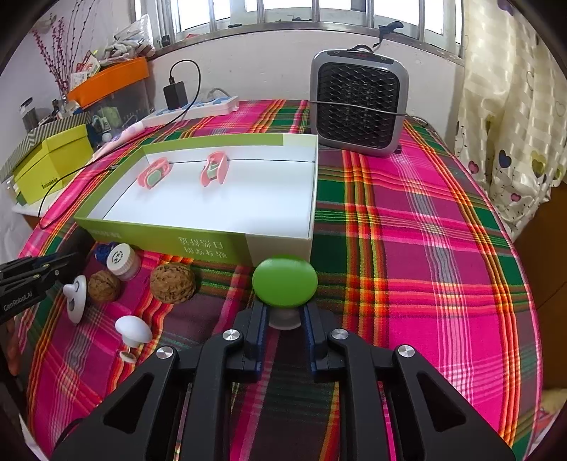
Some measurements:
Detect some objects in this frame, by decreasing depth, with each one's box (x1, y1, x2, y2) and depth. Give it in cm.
1. black power adapter: [163, 77, 188, 110]; 37.8 cm
2. white power strip: [141, 96, 239, 128]; 37.7 cm
3. pink plastic clip: [137, 157, 171, 189]; 22.3 cm
4. pink plastic clip: [200, 151, 229, 187]; 21.4 cm
5. gray space heater: [310, 45, 409, 156]; 19.3 cm
6. green and white box: [75, 133, 318, 266]; 18.9 cm
7. white plastic bottle cap: [107, 243, 141, 281]; 13.5 cm
8. walnut: [88, 270, 120, 302]; 11.9 cm
9. walnut: [150, 263, 196, 304]; 11.7 cm
10. white mushroom-shaped knob: [115, 316, 152, 348]; 10.0 cm

